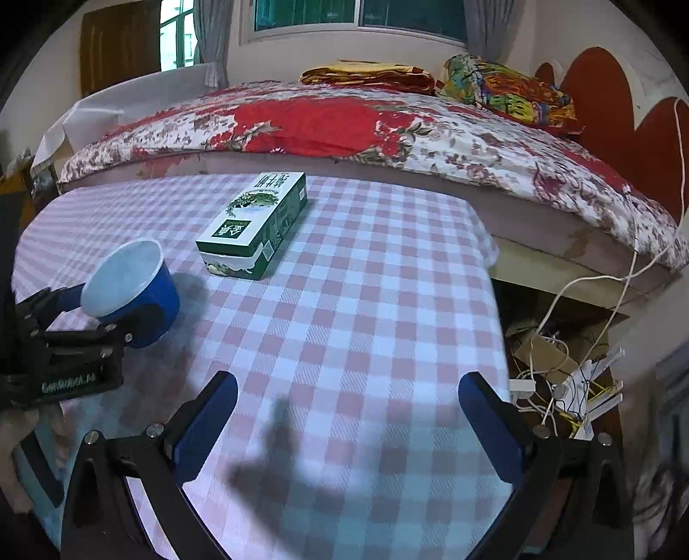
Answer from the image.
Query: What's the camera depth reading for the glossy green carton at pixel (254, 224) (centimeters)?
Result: 19.6 cm
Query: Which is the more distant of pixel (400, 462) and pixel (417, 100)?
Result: Pixel (417, 100)
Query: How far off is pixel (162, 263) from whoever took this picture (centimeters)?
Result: 15.3 cm
